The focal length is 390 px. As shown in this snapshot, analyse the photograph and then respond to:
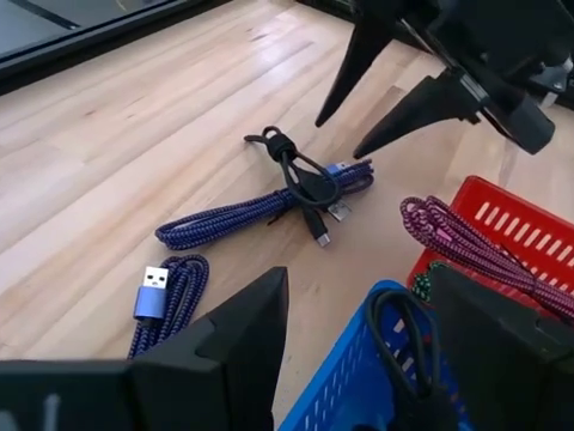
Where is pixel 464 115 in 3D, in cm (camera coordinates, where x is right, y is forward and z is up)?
(10.3, 21.5, 5.8)

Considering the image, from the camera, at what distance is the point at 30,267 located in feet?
0.774

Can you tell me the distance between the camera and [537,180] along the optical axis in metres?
0.340

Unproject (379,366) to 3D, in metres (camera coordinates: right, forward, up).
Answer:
(0.051, 0.209, -0.084)

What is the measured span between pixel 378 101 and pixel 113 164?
0.259m

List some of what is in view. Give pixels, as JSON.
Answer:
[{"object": "purple braided cable", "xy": [468, 244]}]

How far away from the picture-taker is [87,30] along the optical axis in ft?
1.266

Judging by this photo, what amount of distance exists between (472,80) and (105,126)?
27.4 centimetres

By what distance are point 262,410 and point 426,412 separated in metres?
0.102

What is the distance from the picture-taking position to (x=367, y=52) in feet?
0.708

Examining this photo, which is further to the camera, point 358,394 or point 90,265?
point 90,265

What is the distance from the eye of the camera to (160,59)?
0.404 m

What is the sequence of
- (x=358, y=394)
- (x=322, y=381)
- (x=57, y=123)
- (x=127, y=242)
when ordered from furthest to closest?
(x=57, y=123) > (x=127, y=242) > (x=358, y=394) > (x=322, y=381)

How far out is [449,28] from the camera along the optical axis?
0.651 ft

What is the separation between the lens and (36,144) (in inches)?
11.93

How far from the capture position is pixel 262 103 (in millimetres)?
372

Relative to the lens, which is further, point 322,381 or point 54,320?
point 54,320

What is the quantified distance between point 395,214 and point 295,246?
3.33 inches
